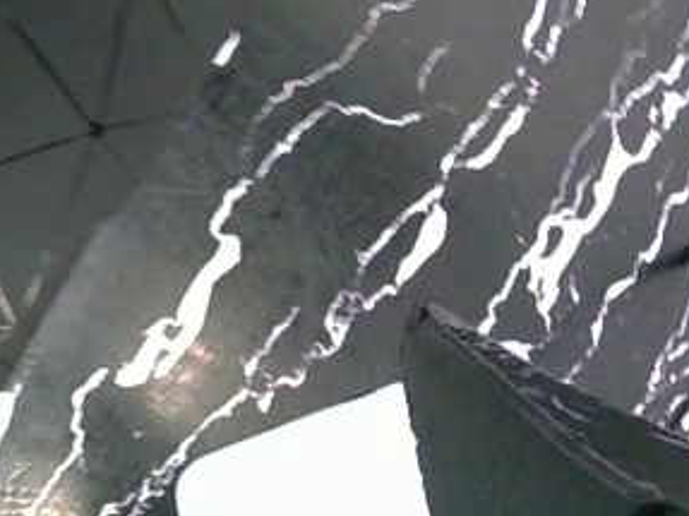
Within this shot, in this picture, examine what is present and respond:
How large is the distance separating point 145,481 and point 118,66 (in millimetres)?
132

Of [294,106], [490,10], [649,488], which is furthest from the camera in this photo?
[490,10]

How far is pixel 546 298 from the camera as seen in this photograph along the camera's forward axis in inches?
13.46

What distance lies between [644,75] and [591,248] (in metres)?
0.062

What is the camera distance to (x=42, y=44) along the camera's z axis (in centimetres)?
18.7

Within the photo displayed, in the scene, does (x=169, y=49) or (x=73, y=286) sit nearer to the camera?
(x=169, y=49)

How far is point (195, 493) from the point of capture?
0.285 meters

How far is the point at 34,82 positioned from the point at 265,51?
0.261 ft

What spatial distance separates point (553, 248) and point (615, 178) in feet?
0.111

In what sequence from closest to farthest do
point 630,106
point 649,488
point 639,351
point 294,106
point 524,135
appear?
point 649,488 → point 294,106 → point 524,135 → point 630,106 → point 639,351

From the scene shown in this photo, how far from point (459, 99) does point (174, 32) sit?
0.382 feet

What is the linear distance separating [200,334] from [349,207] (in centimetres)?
5.8

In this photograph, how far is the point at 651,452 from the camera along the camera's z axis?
94 mm

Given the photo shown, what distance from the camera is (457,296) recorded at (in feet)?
1.045

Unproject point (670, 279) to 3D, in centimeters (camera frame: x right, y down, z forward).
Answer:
(12.0, 0.7, 37.6)

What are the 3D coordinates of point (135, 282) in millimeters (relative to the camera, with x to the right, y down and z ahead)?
(-57, 7, 252)

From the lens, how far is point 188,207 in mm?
254

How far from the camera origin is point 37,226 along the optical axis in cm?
19.8

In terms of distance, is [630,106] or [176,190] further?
[630,106]

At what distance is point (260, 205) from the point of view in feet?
0.873

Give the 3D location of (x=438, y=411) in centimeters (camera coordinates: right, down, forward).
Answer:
(1.2, 2.1, 13.6)

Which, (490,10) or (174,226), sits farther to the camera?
(490,10)

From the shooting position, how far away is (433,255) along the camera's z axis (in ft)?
1.008
